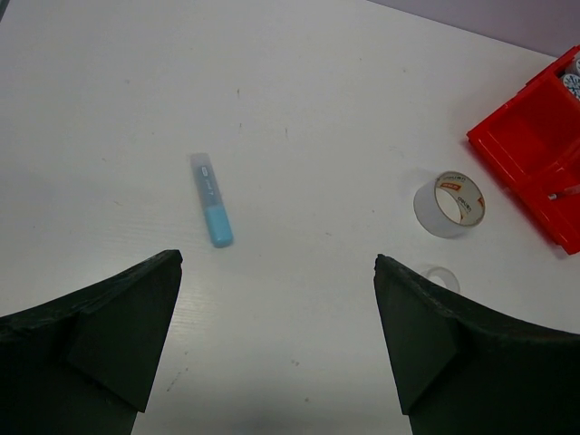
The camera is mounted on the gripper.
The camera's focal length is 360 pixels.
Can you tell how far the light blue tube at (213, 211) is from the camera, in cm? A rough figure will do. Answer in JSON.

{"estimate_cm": 41}

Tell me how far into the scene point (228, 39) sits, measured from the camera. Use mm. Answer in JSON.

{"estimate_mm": 519}

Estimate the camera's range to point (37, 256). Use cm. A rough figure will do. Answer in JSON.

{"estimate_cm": 36}

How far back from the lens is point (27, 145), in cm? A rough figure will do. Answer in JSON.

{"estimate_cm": 39}

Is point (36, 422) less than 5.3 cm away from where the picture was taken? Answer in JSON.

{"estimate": false}

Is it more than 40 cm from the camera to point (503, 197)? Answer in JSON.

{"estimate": true}

